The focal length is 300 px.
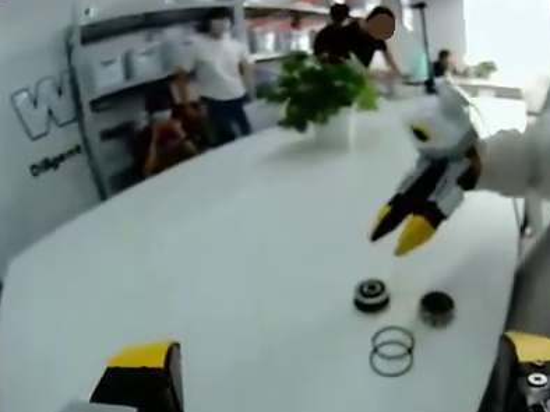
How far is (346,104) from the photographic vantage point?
843 mm

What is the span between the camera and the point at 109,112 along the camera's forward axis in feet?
7.139

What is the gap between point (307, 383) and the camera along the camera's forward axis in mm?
252

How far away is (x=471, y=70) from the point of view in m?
3.089

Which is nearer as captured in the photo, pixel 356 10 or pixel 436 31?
pixel 356 10

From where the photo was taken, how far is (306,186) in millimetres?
692

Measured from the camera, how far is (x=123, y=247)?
0.620 m

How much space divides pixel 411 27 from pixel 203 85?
5.059 ft

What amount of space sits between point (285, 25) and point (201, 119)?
71.87 inches

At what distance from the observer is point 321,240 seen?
1.555 ft

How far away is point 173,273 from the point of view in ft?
1.587

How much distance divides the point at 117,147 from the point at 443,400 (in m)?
2.686

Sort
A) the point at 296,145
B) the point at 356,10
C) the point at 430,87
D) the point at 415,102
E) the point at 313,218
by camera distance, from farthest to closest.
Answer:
the point at 356,10, the point at 430,87, the point at 415,102, the point at 296,145, the point at 313,218

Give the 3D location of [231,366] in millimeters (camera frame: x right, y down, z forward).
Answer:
(-56, 175, 292)

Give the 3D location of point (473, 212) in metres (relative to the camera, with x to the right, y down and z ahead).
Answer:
(0.342, 0.012, 0.431)

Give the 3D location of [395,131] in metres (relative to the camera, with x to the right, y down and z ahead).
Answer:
(0.429, -0.271, 0.984)

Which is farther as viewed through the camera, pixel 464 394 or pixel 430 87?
pixel 430 87

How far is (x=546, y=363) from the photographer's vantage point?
5.6cm

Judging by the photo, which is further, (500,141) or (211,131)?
(211,131)

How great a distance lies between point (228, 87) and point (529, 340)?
7.136 ft

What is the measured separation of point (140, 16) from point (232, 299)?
225.3 centimetres

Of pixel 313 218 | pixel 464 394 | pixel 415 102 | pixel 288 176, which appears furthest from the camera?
pixel 415 102

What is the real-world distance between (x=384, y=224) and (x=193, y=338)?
278mm
